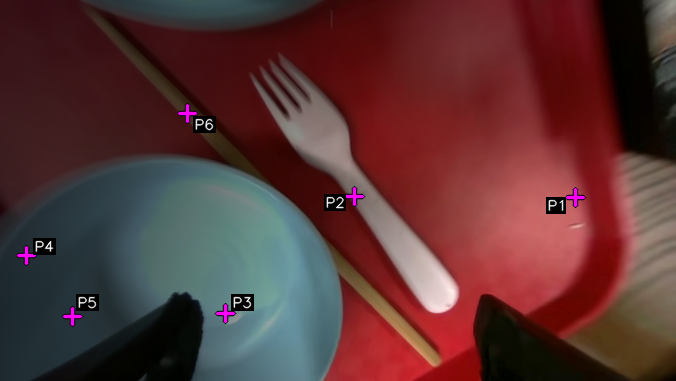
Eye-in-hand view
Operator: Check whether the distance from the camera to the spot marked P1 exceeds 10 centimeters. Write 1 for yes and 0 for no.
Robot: 1
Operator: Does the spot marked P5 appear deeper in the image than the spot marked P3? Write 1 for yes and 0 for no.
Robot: 0
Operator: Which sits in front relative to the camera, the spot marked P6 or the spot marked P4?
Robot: The spot marked P4
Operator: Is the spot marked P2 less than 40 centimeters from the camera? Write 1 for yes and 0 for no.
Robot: 1
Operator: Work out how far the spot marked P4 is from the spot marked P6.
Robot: 7.6 centimeters
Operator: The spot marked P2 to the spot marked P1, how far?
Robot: 14.4 centimeters
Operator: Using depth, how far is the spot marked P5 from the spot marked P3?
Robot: 6.2 centimeters
